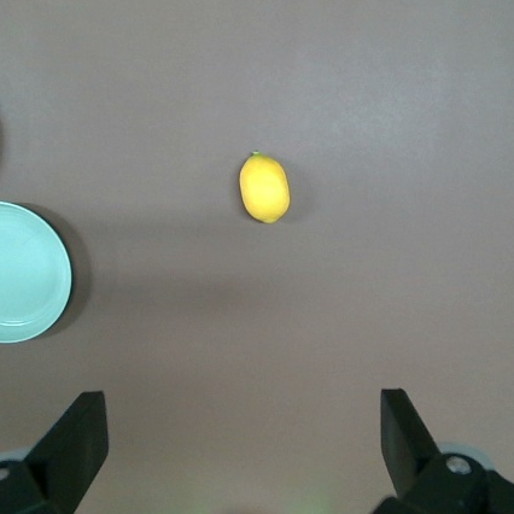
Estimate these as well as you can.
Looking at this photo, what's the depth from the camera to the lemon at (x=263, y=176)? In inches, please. 22.6 inches.
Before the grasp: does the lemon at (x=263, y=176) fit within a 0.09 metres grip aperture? Yes.
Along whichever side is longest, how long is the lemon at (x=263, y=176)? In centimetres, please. 9.2 centimetres.
